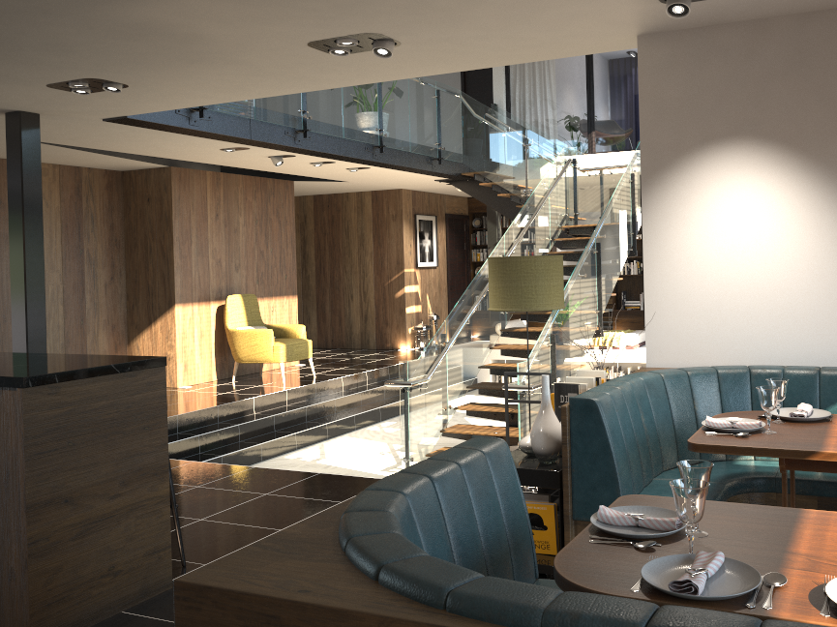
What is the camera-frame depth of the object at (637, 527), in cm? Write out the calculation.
Edges: (591, 522), (682, 523)
Physical size across the line of sight ≈ 25.4 cm
Size in the image = √((682 - 591)² + (523 - 522)²) = 91 px
Focal length ≈ 860 px
Depth = focal length · physical size / size in the image = 860 · 25.4 / 91 = 240.0 cm
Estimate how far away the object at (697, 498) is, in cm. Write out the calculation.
Edges: (702, 459), (696, 536)
Physical size across the line of sight ≈ 20.9 cm
Size in the image = √((702 - 696)² + (536 - 459)²) = 77 px
Depth = focal length · physical size / size in the image = 860 · 20.9 / 77 = 233.4 cm
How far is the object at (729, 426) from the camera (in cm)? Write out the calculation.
Edges: (702, 424), (762, 428)
Physical size across the line of sight ≈ 26.3 cm
Size in the image = √((762 - 702)² + (428 - 424)²) = 60 px
Depth = focal length · physical size / size in the image = 860 · 26.3 / 60 = 377.0 cm
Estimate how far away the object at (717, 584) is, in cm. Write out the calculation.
Edges: (641, 571), (761, 584)
Physical size across the line of sight ≈ 27.6 cm
Size in the image = √((761 - 641)² + (584 - 571)²) = 121 px
Depth = focal length · physical size / size in the image = 860 · 27.6 / 121 = 196.2 cm
